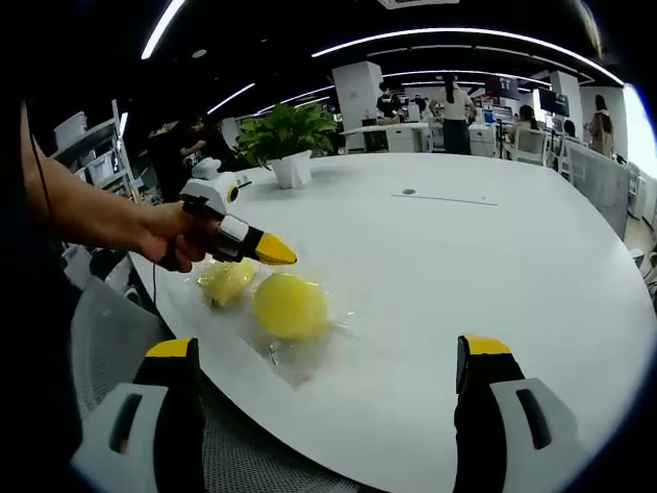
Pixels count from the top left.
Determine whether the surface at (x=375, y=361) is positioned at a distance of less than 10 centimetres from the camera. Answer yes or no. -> no
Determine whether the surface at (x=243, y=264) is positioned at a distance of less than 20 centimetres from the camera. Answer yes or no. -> no
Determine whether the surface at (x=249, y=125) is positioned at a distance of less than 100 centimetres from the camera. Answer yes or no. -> yes
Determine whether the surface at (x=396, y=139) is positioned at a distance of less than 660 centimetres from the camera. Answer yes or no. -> yes
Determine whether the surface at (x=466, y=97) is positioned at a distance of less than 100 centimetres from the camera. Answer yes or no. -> no
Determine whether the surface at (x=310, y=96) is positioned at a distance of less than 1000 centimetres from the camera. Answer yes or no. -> yes
